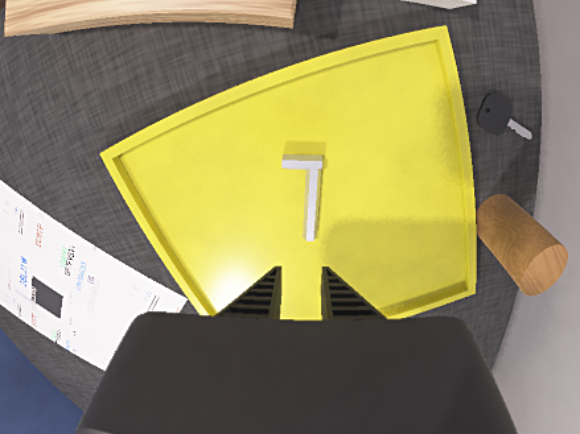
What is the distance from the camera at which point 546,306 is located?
0.592 m

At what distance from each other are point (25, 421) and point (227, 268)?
0.479 m

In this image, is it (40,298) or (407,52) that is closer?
(407,52)

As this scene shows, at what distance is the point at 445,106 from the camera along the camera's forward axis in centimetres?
18.2

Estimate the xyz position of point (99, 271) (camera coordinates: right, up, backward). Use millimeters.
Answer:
(-174, -49, -254)

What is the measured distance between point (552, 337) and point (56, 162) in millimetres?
969

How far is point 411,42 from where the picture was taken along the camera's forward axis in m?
0.157

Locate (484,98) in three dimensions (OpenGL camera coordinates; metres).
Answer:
(0.132, 0.082, -0.179)

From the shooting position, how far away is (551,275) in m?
0.161

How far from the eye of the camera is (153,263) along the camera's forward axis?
248 millimetres

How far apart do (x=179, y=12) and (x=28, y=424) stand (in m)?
0.600

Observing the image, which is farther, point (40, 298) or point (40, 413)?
point (40, 413)

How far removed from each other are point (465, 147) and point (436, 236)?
0.076m

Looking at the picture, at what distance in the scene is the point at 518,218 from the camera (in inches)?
7.19

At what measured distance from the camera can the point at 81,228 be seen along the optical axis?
233mm

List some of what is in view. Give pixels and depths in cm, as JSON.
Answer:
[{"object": "cylinder", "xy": [521, 244], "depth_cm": 16.8}, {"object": "tray", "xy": [367, 185], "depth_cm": 21.0}, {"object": "hex key", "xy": [311, 189], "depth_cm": 20.3}]

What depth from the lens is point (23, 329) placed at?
0.313m

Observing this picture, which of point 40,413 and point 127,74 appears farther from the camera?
point 40,413
